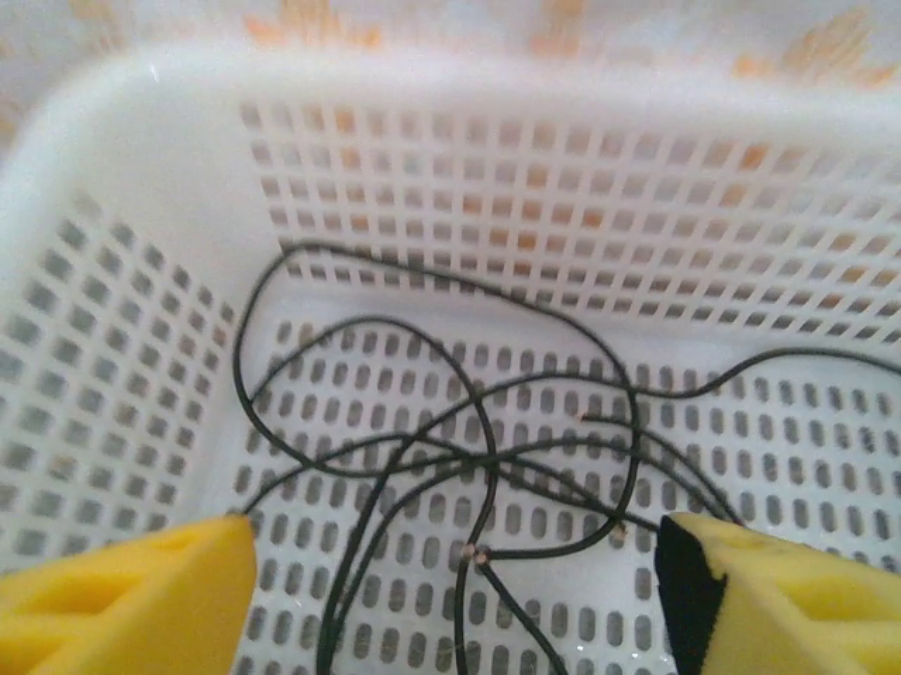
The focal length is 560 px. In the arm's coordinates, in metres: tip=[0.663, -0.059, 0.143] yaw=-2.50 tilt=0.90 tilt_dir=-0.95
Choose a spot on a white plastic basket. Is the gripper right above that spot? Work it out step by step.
White plastic basket: pixel (563, 183)
Going straight down, the gripper lands at: (446, 574)
Offset right in the picture ≈ 0.039 m
Offset up in the picture ≈ 0.117 m
Picture right, in the arm's axes = (cos(yaw), sin(yaw)) = (cos(-2.50), sin(-2.50)) = (-0.801, -0.598)
Picture up, in the arm's axes = (-sin(yaw), cos(yaw)) = (0.598, -0.801)
Move = offset right · picture right + offset up · picture up = 0.039 · (-0.801, -0.598) + 0.117 · (0.598, -0.801) = (0.039, -0.117) m
Goal = tip + move = (0.663, -0.059) + (0.039, -0.117) = (0.702, -0.176) m
Length of the move = √(0.039² + (-0.117)²) = 0.123 m
Lined up (within 0.02 m)? 0.123 ≥ 0.02, so no
